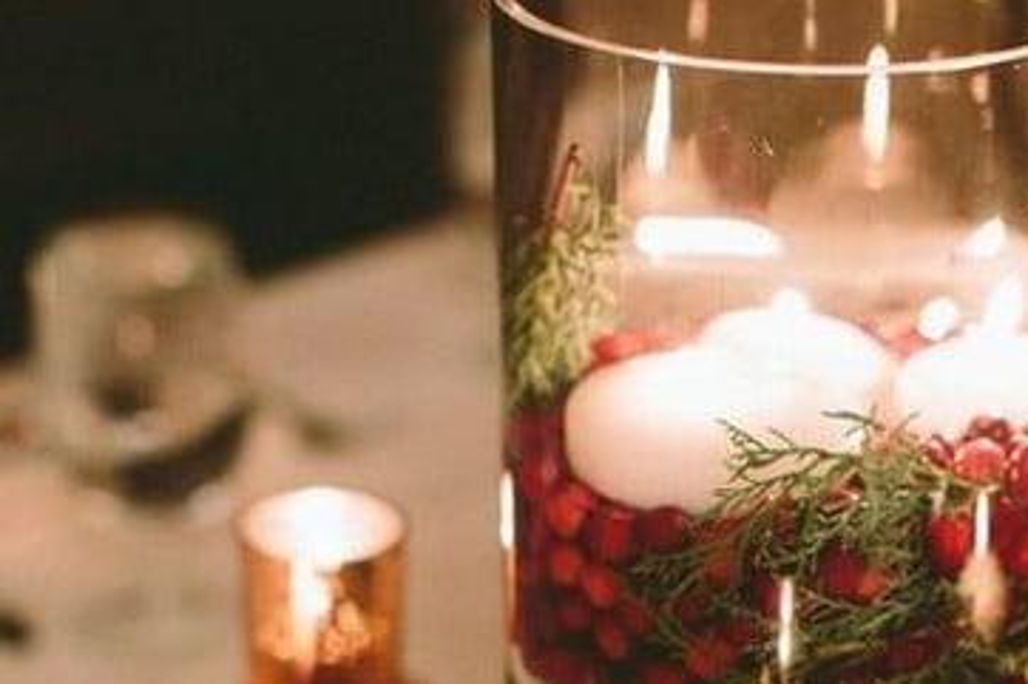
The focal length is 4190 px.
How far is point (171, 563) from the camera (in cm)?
165.1
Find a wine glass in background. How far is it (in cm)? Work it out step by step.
Location: (140, 410)
Edge pixels: (134, 217), (157, 648)
Size in pixels = √((157 - 134)² + (648 - 217)²) = 432 px
True size ≈ 16.5 cm
Depth = focal length × true size / size in pixels = 4190 × 16.5 / 432 = 160.0 cm
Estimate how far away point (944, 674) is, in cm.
112.2
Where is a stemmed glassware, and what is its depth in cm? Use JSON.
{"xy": [805, 455], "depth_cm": 109.0}
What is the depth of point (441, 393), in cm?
182.6
